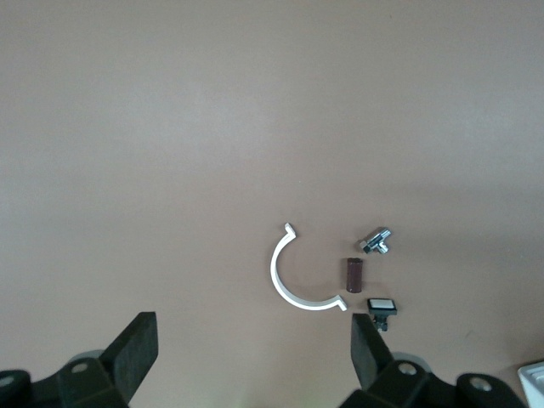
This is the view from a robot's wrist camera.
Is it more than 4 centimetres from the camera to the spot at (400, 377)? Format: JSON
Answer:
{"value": true}
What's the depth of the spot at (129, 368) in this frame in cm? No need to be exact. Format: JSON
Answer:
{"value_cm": 12}
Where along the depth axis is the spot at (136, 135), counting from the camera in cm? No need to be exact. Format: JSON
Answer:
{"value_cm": 65}
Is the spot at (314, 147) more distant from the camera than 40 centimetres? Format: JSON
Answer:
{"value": true}
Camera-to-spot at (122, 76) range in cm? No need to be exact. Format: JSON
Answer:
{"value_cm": 63}
